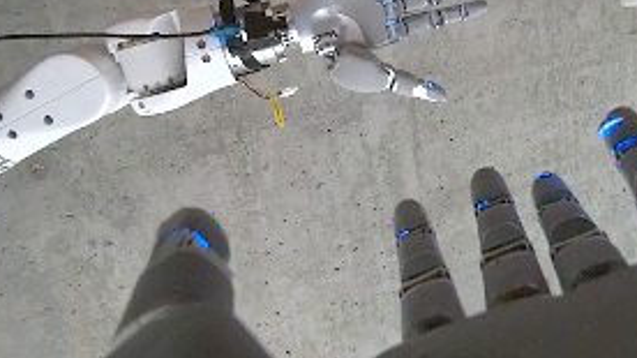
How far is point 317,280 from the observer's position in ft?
3.64

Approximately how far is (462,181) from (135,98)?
0.80 m

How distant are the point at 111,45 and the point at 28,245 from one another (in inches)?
21.64

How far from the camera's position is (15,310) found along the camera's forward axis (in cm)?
98.3

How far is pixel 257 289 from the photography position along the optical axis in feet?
3.55

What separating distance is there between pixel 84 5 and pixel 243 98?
0.28 meters

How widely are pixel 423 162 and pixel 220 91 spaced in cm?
44.6

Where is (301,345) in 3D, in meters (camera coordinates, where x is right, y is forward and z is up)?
(-0.026, 1.130, -0.328)

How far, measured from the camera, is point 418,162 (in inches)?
44.01

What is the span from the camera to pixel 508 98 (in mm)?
1144

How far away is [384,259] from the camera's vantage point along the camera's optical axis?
3.746ft

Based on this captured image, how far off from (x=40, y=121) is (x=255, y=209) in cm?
54.3

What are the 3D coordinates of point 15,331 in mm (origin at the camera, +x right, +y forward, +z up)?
(-498, 990, -238)

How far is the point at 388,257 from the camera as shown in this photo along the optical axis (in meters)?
1.14

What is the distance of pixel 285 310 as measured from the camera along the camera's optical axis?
1105mm

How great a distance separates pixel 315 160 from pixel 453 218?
361 mm

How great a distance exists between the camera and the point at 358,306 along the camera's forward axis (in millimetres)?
1146

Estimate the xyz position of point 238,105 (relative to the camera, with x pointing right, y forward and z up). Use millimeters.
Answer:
(-137, 998, 127)
